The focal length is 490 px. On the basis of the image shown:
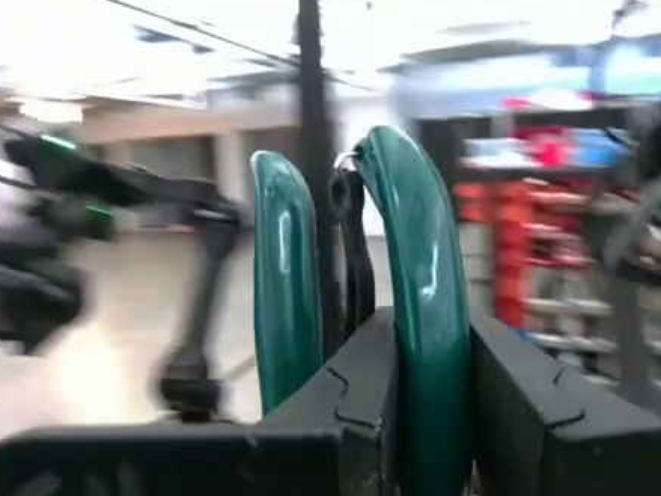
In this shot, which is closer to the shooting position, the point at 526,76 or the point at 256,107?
the point at 526,76

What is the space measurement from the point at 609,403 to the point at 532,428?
1.1 cm

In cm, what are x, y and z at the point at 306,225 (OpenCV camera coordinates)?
(-0.5, -0.5, 10.8)

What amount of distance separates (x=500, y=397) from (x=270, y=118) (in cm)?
499.4

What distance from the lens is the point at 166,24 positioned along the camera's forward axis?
459.2 centimetres

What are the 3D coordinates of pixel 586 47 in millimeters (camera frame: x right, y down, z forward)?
(2259, -1772, 4046)

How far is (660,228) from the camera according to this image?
9.28 inches

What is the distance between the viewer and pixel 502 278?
2559 mm

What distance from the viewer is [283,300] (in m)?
0.10

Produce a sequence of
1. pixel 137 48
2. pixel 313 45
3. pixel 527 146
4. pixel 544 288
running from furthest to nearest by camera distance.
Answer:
pixel 137 48 > pixel 527 146 > pixel 544 288 > pixel 313 45

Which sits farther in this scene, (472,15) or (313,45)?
(472,15)

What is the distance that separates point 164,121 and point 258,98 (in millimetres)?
925

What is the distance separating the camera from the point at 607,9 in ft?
12.78

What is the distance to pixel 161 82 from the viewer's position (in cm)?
478.1

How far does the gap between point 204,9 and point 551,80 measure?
10.416 ft

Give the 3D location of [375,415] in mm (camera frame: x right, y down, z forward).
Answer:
(6, 21, 60)

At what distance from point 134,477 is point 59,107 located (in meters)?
5.30

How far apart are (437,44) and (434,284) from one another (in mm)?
4718

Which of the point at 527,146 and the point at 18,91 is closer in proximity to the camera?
the point at 527,146

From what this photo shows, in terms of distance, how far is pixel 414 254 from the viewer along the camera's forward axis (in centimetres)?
8.6

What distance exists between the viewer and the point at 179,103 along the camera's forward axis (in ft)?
15.79

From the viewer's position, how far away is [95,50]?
454.4 cm

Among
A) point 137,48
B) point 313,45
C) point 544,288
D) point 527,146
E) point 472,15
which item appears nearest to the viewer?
point 313,45
